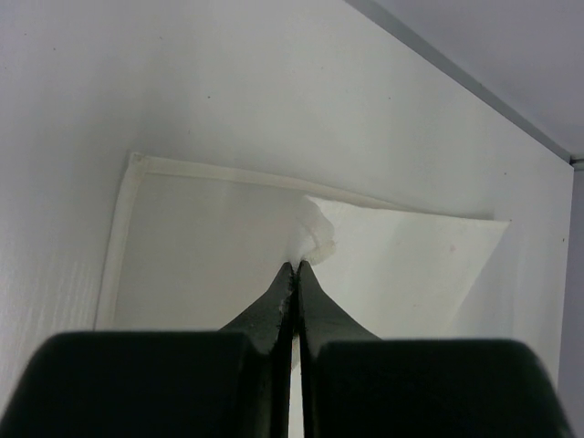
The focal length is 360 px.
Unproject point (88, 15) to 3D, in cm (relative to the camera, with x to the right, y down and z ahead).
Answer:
(-11.4, -11.2, 19.3)

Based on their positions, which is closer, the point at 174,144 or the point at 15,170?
the point at 15,170

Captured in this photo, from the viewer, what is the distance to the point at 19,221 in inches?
6.99

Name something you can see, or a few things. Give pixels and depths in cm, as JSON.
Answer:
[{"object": "napkin", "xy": [202, 256], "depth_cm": 23.6}]

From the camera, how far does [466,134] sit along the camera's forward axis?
432mm

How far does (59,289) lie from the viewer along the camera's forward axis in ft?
0.619

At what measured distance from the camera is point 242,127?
0.822 ft

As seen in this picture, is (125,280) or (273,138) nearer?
(125,280)

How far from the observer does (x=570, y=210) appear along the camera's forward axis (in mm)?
668

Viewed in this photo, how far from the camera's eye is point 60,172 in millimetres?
187

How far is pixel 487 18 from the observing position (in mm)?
342

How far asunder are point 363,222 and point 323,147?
0.079m

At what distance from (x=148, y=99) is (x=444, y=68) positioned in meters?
0.333

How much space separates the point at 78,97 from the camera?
0.191 m

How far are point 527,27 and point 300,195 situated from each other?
289 millimetres

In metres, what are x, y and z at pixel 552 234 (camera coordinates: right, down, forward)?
(0.446, 0.023, 0.617)

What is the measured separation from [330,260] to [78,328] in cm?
18.6
